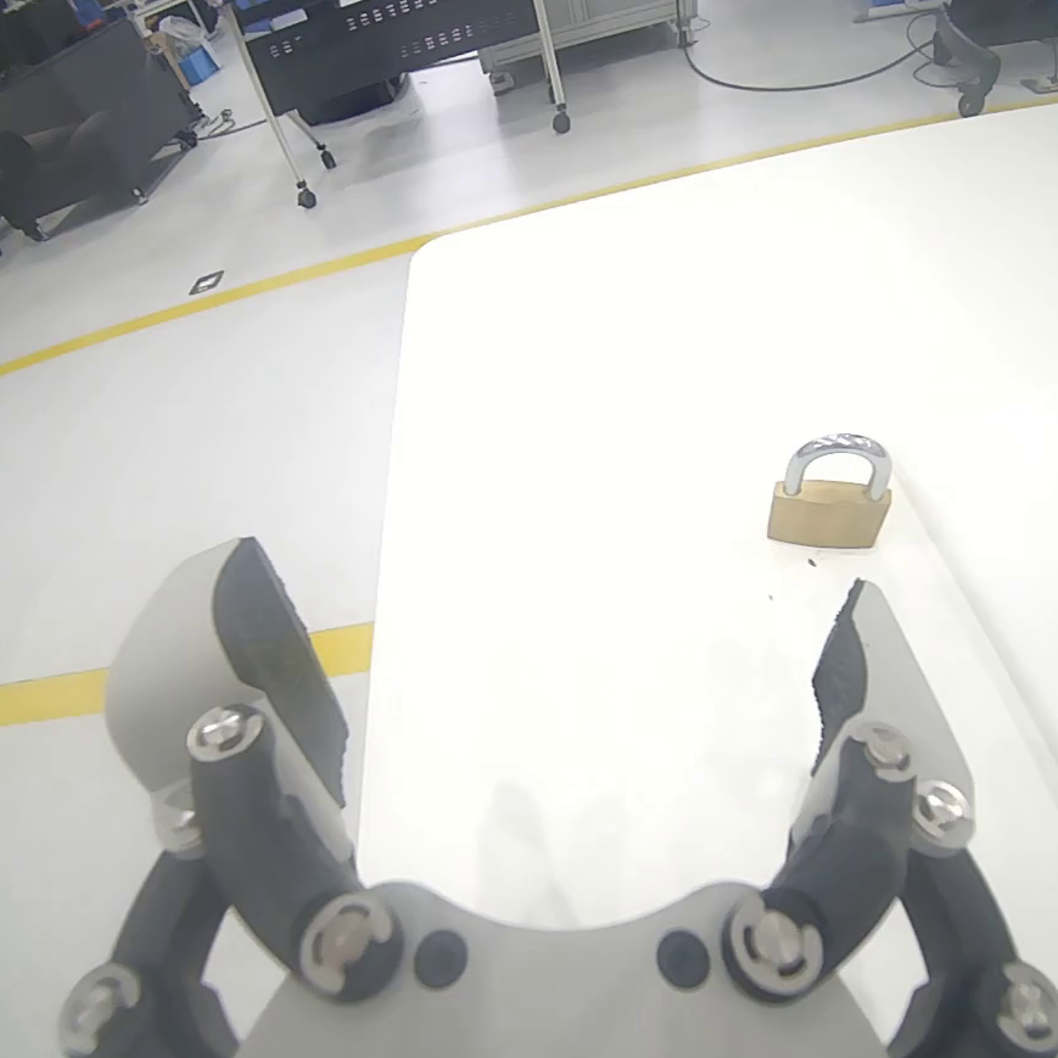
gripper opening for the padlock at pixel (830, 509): 45 mm
